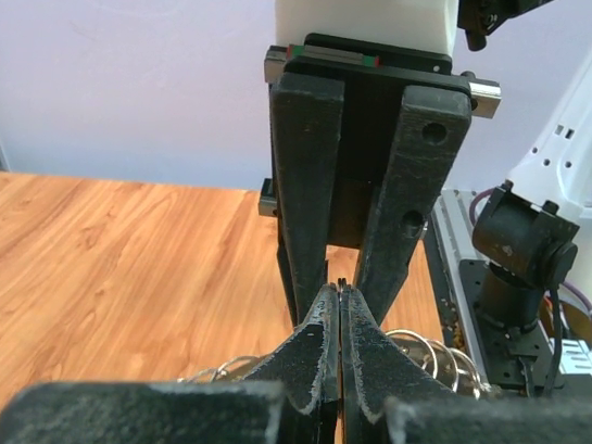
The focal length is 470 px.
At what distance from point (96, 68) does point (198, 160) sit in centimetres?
19.4

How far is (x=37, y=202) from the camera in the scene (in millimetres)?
695

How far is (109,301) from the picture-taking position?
51.7 cm

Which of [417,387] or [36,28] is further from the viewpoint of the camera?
[36,28]

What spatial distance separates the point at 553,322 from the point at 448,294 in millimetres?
127

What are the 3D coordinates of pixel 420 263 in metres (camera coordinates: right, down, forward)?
(0.159, 0.053, 0.583)

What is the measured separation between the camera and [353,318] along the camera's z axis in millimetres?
114

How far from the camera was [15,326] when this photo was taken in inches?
19.06

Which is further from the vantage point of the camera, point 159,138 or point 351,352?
point 159,138

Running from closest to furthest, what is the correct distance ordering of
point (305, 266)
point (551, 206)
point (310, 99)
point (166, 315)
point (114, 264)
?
point (310, 99), point (305, 266), point (551, 206), point (166, 315), point (114, 264)

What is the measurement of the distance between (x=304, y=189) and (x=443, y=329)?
0.40 m

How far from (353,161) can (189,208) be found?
1.805 ft

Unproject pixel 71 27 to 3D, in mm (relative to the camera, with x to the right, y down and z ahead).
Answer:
(-317, -276, 714)

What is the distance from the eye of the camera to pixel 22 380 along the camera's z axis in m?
0.43

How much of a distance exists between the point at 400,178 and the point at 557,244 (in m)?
0.32

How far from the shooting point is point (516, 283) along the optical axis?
1.464 ft

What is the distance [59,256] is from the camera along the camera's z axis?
0.58m

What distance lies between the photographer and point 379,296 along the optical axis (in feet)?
0.54

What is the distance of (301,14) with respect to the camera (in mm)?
150

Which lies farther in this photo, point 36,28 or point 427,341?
point 36,28

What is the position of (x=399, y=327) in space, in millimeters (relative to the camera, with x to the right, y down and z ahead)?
(110, 112, 484)

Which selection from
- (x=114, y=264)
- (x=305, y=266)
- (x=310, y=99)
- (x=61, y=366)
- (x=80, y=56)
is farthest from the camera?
(x=80, y=56)

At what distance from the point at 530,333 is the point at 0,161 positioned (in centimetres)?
84.3
